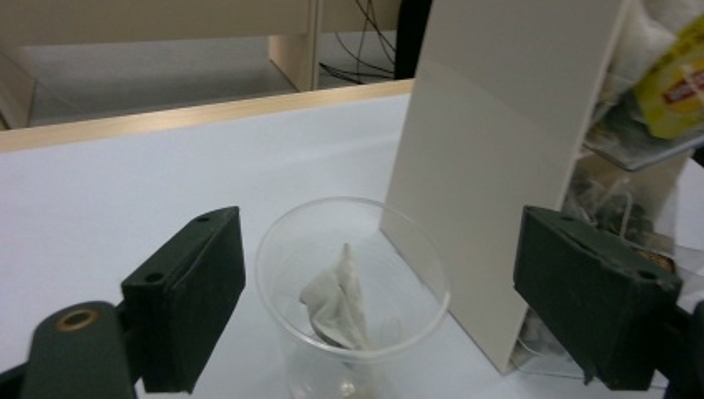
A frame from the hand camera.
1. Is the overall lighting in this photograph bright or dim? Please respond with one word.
Dim
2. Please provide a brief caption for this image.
Robot gripper above a tabletop cup
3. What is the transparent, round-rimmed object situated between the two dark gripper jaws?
A clear plastic cup
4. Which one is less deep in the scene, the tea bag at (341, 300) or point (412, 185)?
Should be the tea bag at (341, 300).
